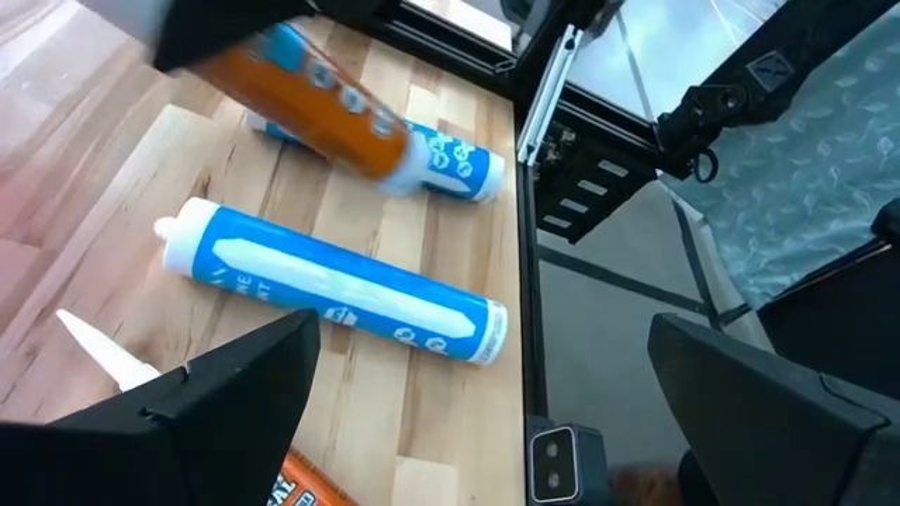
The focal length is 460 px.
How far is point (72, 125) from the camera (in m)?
0.309
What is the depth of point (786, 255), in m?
1.976
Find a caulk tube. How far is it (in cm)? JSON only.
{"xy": [232, 250], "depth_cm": 26.5}
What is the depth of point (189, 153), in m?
0.336
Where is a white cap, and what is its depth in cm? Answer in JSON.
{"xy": [179, 231], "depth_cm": 26.5}
